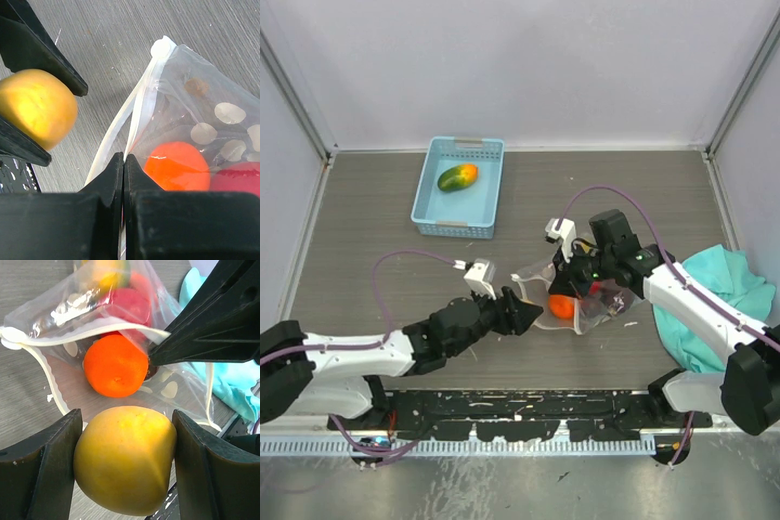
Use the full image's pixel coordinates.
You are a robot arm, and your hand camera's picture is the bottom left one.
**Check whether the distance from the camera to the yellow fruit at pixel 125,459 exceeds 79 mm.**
Yes

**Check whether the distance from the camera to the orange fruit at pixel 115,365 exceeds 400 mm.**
No

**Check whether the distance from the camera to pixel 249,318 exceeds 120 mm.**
Yes

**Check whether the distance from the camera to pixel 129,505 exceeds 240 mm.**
No

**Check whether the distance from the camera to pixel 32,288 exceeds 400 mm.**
No

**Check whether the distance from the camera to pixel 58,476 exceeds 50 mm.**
Yes

